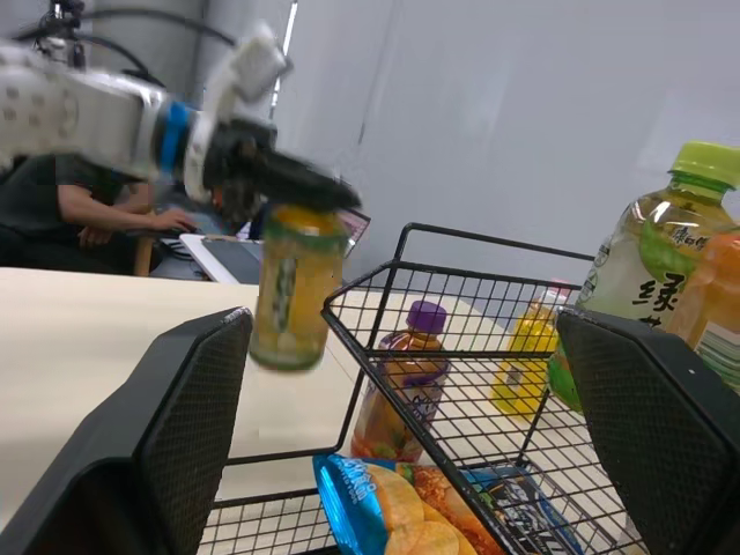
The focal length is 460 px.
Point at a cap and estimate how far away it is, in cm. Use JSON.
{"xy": [428, 317], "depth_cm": 35.6}
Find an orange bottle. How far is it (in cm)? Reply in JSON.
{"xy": [382, 436], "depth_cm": 36.3}
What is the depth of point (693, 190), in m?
0.211
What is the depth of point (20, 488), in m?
0.278
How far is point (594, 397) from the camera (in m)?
0.088
